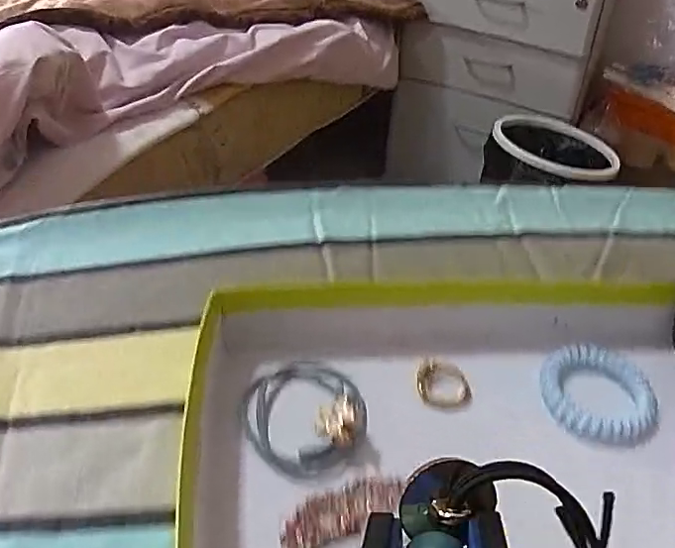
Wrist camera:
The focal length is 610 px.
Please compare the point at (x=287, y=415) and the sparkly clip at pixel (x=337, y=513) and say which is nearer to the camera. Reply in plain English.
Between the point at (x=287, y=415) and the sparkly clip at pixel (x=337, y=513), the one more in the foreground is the sparkly clip at pixel (x=337, y=513).
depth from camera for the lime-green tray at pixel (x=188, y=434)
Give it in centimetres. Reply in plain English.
Seen from the camera, the lime-green tray at pixel (x=188, y=434) lies at a depth of 19.7 centimeters.
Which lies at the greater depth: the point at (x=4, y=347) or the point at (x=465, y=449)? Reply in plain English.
Between the point at (x=4, y=347) and the point at (x=465, y=449), the object deeper in the scene is the point at (x=4, y=347).
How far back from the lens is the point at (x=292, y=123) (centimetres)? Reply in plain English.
Relative to the camera, the point at (x=292, y=123) sits at a depth of 104.4 centimeters.
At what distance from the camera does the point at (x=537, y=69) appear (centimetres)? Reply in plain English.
The distance from the camera to the point at (x=537, y=69) is 112.4 centimeters.
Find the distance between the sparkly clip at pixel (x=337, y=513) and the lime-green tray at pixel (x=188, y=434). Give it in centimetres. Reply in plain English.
The distance from the sparkly clip at pixel (x=337, y=513) to the lime-green tray at pixel (x=188, y=434) is 5.8 centimeters.
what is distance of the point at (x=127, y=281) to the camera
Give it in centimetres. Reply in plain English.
The distance from the camera to the point at (x=127, y=281) is 30.9 centimeters.
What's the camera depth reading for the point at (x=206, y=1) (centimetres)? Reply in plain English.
The camera is separated from the point at (x=206, y=1) by 94.1 centimeters.
